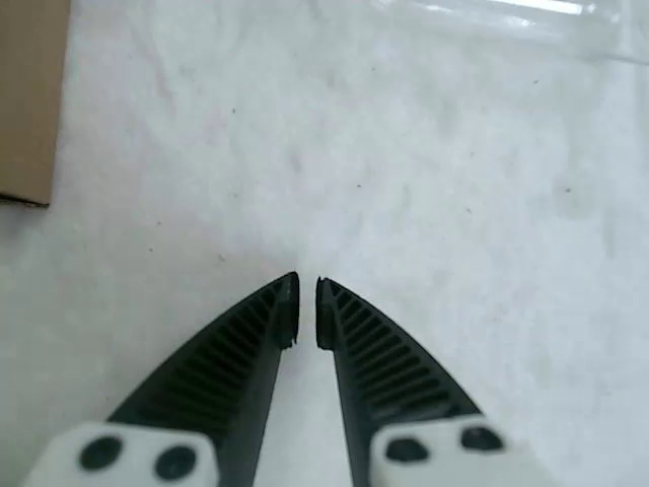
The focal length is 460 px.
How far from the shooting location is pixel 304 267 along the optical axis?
0.189 meters

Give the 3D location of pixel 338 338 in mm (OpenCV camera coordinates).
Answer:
(1, 24, 118)

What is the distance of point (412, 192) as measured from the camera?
0.200 meters

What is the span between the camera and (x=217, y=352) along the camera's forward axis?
4.14 inches

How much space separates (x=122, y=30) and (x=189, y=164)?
0.201 ft

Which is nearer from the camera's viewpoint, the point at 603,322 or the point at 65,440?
the point at 65,440

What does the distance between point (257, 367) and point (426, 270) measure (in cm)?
10.9

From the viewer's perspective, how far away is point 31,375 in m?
0.171

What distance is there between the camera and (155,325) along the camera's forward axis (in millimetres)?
179

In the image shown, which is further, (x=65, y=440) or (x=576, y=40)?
(x=576, y=40)

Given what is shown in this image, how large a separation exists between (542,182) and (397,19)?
9.8cm

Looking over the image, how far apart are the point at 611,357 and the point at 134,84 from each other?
0.237 m

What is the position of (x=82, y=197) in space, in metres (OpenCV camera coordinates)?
(-0.098, -0.018, 0.180)

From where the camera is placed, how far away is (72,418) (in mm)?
172

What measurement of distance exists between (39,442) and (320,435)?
0.105m

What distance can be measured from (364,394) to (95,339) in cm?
12.6

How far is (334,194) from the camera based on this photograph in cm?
19.4

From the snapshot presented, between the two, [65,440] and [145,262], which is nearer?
[65,440]

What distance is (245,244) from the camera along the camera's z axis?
0.613 ft

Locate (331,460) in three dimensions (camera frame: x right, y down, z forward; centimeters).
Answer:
(-0.1, 8.6, 18.3)

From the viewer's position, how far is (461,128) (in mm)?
206
